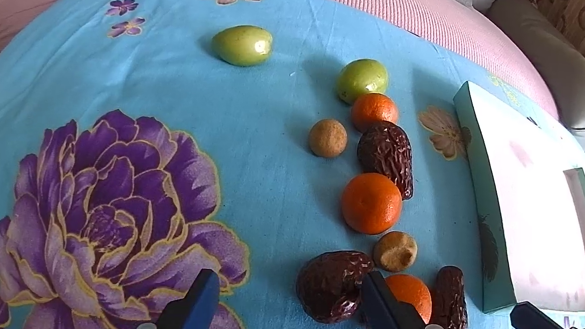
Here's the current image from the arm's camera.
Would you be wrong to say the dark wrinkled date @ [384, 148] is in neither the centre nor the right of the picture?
Yes

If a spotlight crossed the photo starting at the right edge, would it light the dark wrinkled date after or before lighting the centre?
Before

